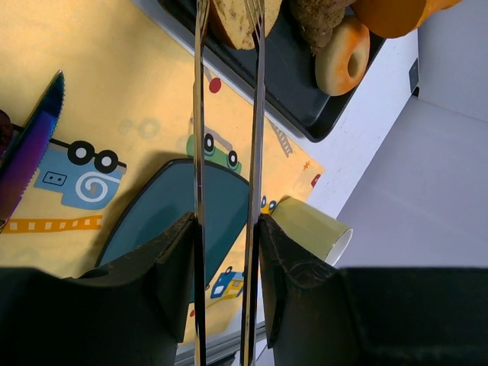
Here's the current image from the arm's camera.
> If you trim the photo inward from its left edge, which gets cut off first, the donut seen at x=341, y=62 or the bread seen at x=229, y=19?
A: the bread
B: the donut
A
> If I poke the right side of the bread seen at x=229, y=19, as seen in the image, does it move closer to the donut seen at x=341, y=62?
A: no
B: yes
A
